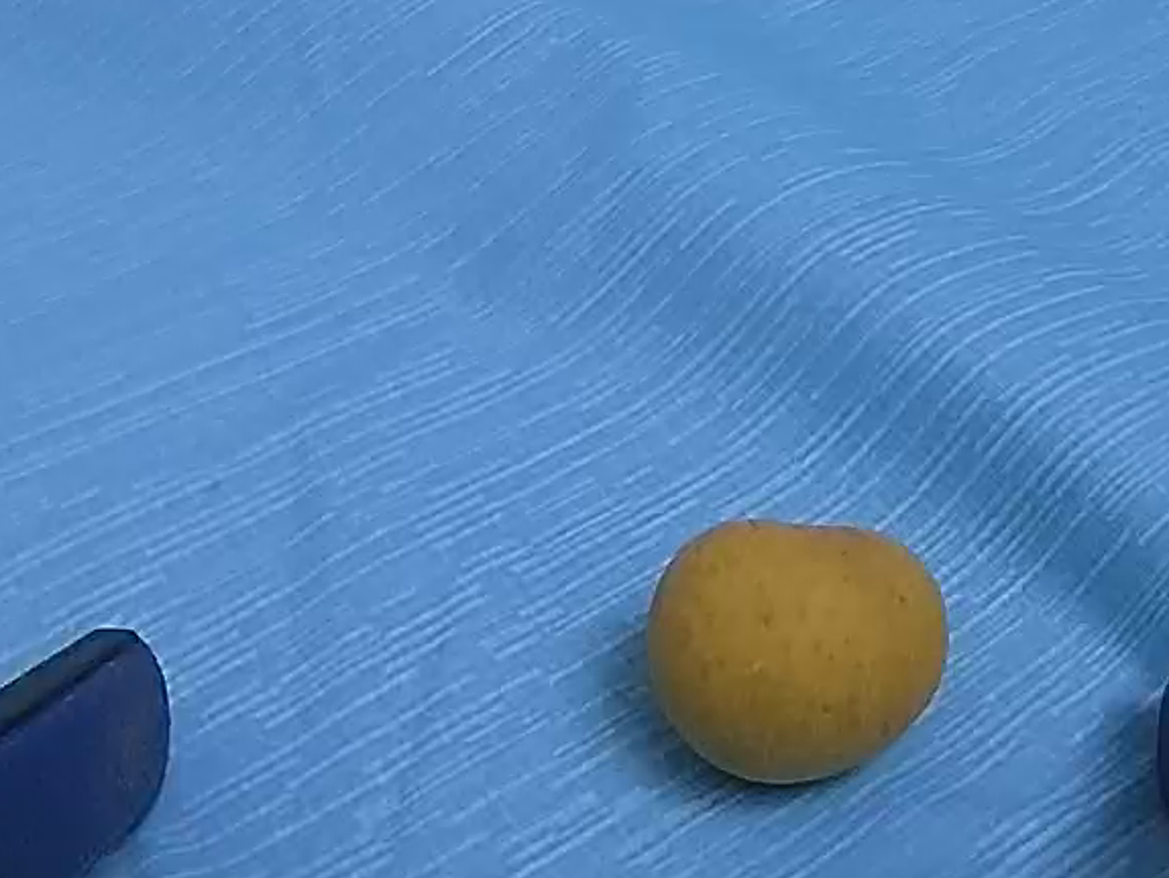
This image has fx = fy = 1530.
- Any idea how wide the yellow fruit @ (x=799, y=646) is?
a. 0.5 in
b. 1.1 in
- b
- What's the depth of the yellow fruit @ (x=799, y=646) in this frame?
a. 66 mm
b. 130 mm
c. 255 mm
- b
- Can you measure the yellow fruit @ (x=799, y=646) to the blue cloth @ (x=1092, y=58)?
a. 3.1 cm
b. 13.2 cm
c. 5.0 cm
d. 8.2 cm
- b
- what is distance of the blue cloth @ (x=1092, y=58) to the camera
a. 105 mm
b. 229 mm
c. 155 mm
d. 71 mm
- b
